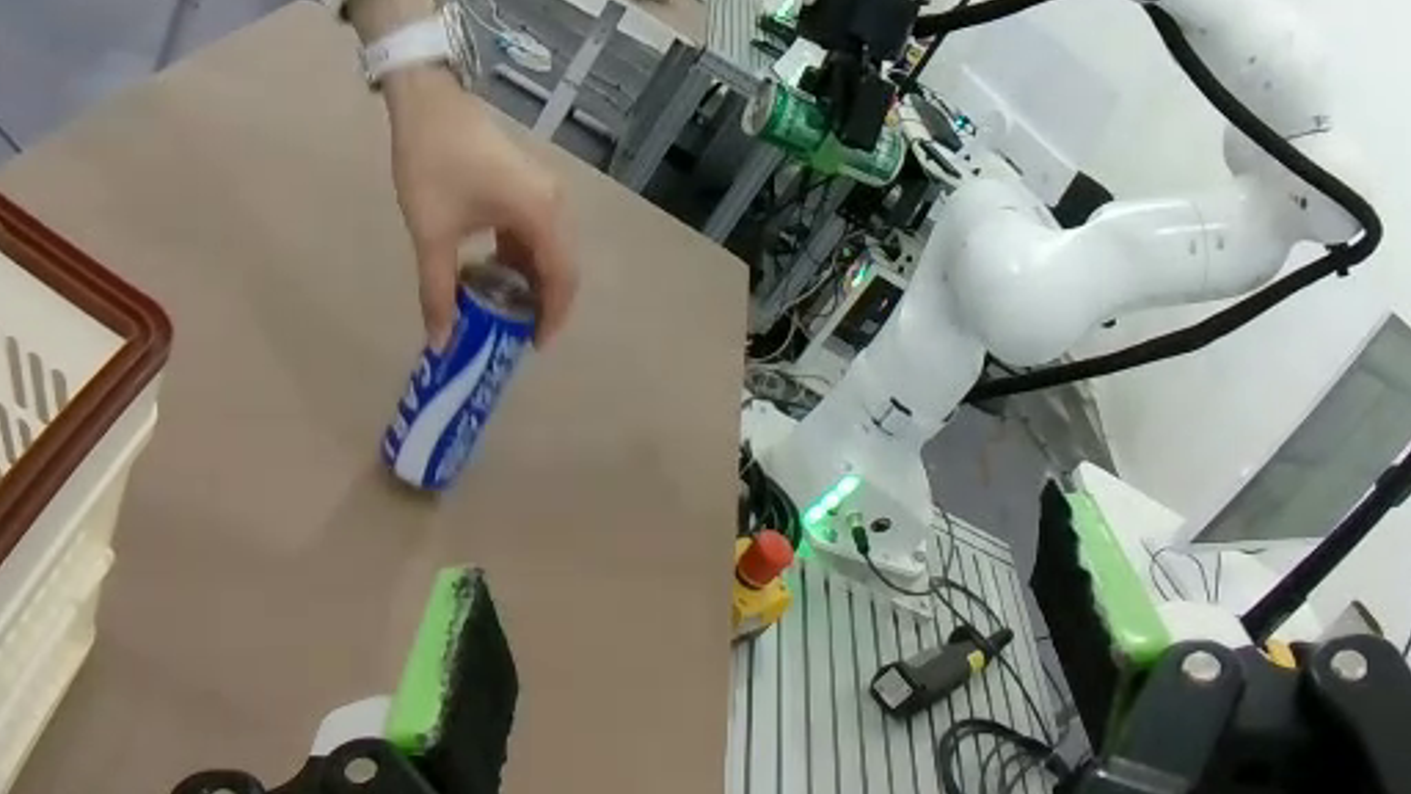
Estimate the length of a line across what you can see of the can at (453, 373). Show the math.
Physical span ~ 4.7 cm
Edge pixels: (423, 359), (500, 395)
Apparent span = sqrt((500 - 423)**2 + (395 - 359)**2) = 85 px
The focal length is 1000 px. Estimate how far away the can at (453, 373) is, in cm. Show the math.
Distance from the camera = focal length * physical span / apparent span = 1000 * 4.7 / 85 = 55.3 cm
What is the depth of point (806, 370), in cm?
299.2
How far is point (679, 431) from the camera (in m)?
0.80
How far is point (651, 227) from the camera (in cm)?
107.4
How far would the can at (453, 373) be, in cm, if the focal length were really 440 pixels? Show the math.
Distance from the camera = focal length * physical span / apparent span = 440 * 4.7 / 85 = 24.3 cm
